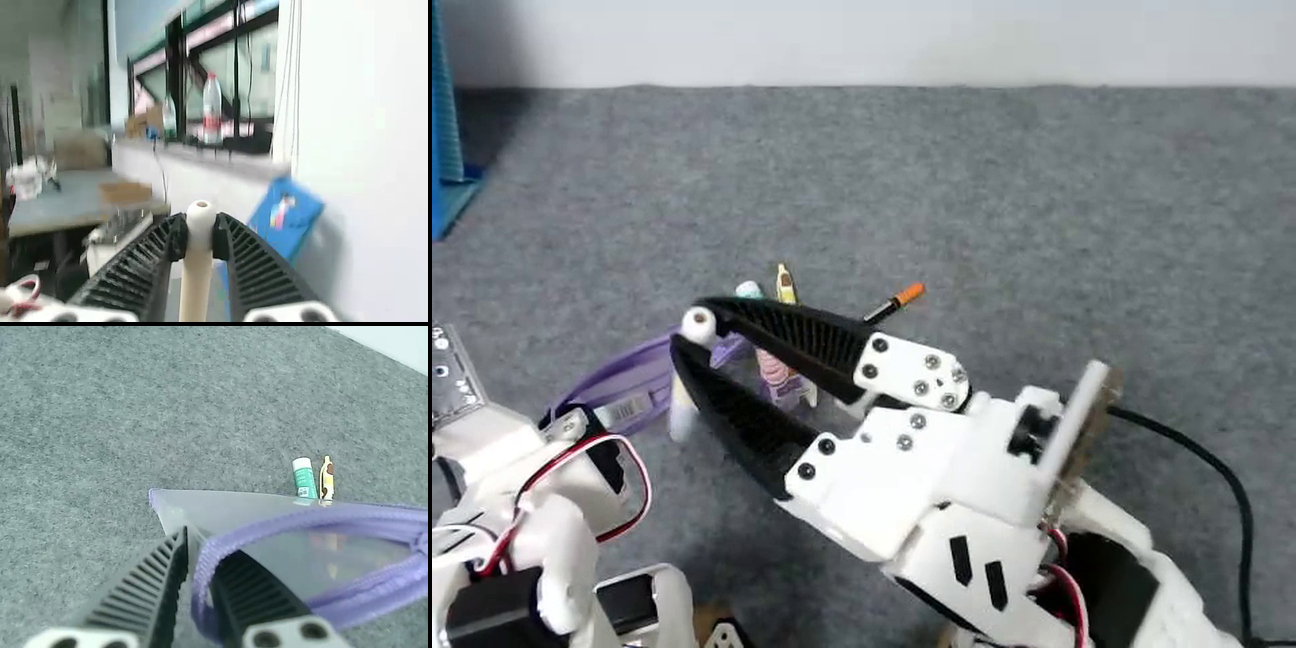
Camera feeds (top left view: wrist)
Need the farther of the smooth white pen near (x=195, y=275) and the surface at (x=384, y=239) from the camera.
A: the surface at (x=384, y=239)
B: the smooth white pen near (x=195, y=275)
A

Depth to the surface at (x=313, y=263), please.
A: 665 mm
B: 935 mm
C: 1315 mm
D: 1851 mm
A

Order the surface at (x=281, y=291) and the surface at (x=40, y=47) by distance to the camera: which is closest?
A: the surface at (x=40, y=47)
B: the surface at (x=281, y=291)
B

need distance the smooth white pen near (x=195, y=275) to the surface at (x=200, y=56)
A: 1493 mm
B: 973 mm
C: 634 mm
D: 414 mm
A

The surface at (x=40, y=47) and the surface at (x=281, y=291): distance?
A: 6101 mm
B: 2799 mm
B

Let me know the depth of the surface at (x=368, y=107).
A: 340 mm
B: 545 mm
B

